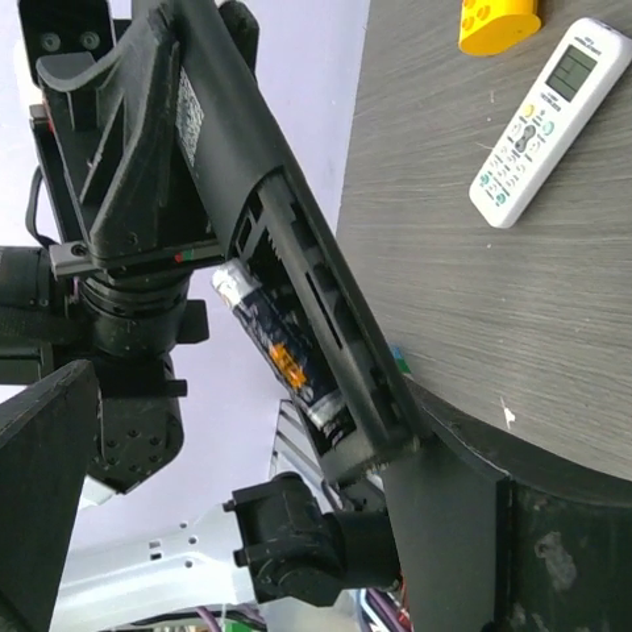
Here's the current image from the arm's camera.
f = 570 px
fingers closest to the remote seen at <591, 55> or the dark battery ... The dark battery
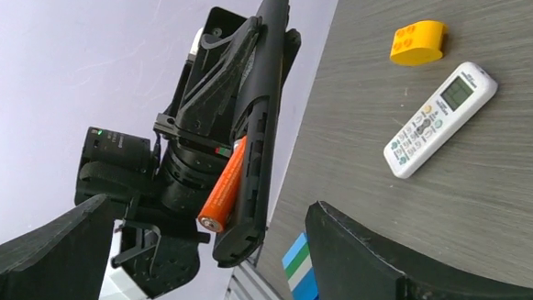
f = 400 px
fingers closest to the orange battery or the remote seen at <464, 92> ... The orange battery
